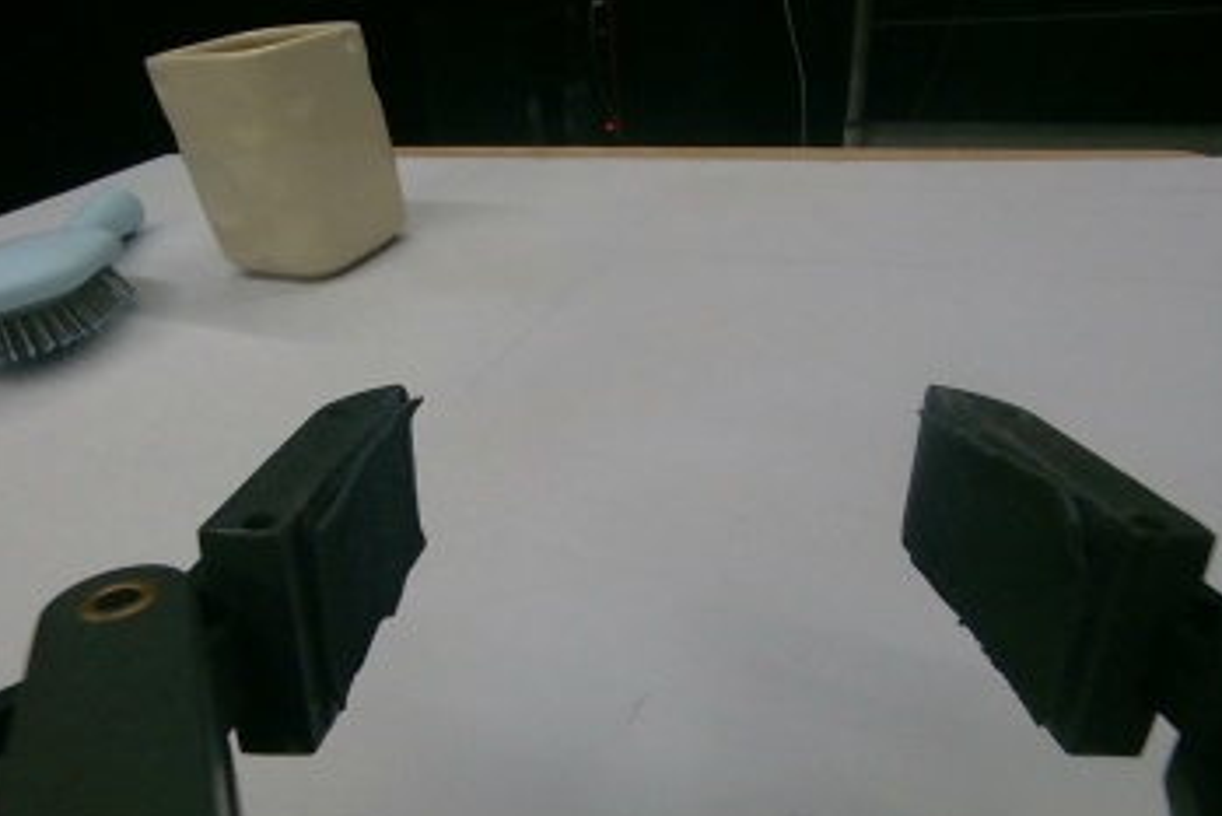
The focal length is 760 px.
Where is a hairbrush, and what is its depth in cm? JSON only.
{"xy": [26, 285], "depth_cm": 30.6}
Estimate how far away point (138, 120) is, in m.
1.023
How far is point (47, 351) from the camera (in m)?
0.329
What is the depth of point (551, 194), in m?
0.462
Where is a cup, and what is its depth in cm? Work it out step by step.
Location: (281, 145)
Edge pixels: (195, 178), (388, 125)
Size in the image = sqrt((388 - 195)^2 + (178 - 125)^2) = 200 px
True size ≈ 9.5 cm
Distance from the camera = focal length * true size / size in the image = 760 * 9.5 / 200 = 36.1 cm
